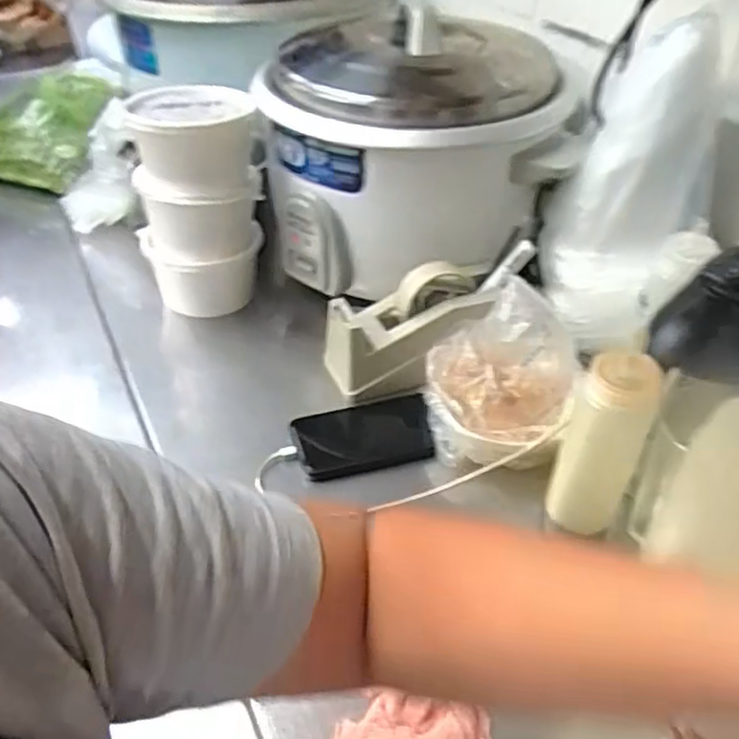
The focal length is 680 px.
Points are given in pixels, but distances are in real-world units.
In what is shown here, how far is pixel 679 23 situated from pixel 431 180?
247mm

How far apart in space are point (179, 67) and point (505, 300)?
1.885ft

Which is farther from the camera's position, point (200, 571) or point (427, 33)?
point (427, 33)

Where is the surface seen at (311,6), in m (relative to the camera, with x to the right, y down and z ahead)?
(-0.080, -0.500, 0.949)

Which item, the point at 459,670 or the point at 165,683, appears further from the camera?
the point at 459,670

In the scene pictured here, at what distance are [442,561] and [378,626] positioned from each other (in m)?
0.043

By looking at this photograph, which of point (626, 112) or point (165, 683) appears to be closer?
point (165, 683)

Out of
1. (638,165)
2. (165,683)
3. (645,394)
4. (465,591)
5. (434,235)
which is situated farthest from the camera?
(434,235)

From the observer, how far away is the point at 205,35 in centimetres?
89.5

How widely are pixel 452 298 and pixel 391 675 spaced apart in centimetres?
47.0

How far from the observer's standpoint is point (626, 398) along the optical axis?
464 mm

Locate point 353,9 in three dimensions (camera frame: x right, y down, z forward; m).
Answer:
(-0.022, -0.495, 0.948)

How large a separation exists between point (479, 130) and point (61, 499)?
0.567m

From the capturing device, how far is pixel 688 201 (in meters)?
0.655

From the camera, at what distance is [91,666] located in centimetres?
20.1

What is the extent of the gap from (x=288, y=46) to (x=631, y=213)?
454 mm

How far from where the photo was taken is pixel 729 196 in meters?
0.743

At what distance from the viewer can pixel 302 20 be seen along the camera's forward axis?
3.072 feet

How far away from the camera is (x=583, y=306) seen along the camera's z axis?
2.365 feet

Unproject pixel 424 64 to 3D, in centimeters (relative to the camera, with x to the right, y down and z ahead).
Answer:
(5.6, -30.9, 69.9)

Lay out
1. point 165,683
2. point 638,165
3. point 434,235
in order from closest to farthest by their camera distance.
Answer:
point 165,683 < point 638,165 < point 434,235

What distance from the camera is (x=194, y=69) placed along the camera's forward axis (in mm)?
886

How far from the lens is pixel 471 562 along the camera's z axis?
0.270 m
